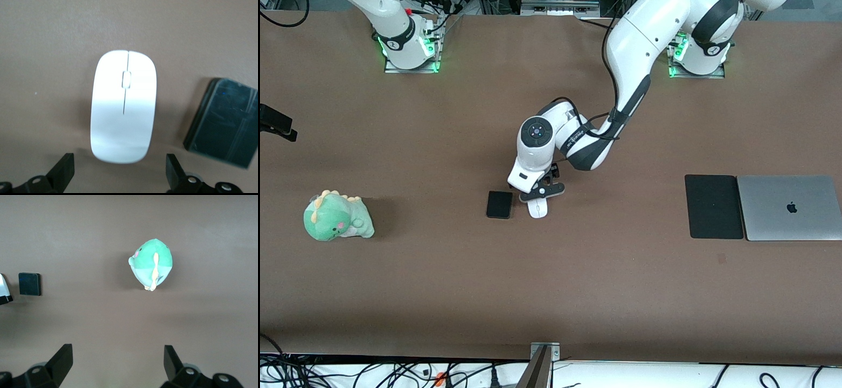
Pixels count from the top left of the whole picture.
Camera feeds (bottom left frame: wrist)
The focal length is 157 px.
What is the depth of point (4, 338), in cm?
63.5
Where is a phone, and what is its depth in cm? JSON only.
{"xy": [30, 284], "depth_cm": 57.7}
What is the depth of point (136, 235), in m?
0.55
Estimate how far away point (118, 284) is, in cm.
58.3
